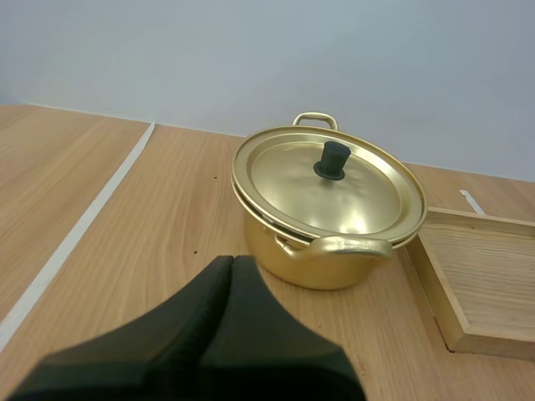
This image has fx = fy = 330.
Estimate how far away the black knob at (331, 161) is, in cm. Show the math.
True size ~ 3.2 cm
Opposite edges: (326, 178), (338, 142)
Size in pixels = sqrt((338 - 326)**2 + (178 - 142)**2) = 38 px
Depth = focal length * true size / size in pixels = 330 * 3.2 / 38 = 27.8 cm
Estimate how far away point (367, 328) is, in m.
0.260
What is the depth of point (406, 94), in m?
0.445
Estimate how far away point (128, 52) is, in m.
0.419
